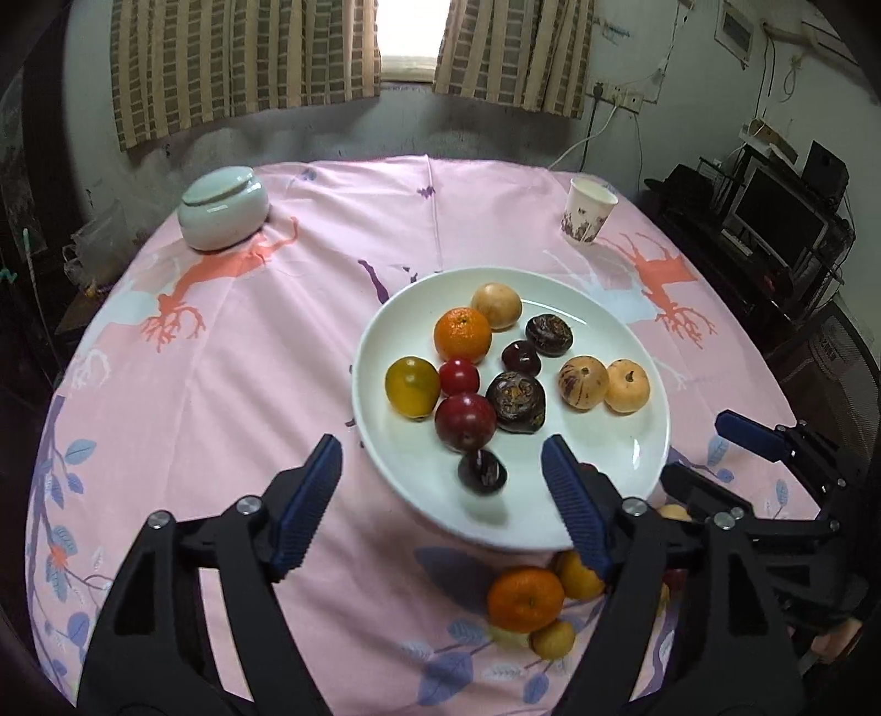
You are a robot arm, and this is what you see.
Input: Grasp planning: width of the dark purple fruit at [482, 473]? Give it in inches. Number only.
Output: 1.0
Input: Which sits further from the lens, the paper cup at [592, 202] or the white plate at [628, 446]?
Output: paper cup
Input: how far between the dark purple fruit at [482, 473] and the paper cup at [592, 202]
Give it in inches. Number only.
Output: 14.5
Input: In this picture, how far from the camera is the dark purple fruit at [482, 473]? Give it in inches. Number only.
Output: 7.6
